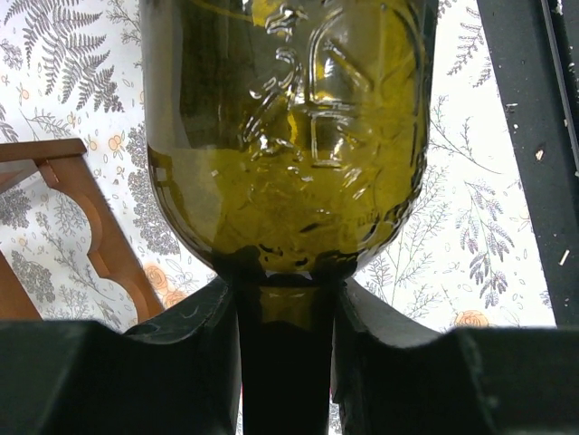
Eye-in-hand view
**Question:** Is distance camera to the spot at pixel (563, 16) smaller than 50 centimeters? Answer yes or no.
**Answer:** Yes

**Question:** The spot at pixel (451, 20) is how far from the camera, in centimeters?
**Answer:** 24.3 centimeters

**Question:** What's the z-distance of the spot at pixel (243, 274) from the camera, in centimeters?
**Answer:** 9.7 centimeters

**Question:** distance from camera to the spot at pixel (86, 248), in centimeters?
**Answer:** 38.8 centimeters

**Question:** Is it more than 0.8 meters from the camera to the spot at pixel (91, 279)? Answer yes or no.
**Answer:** No

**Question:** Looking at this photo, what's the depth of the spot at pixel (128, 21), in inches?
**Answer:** 11.9 inches

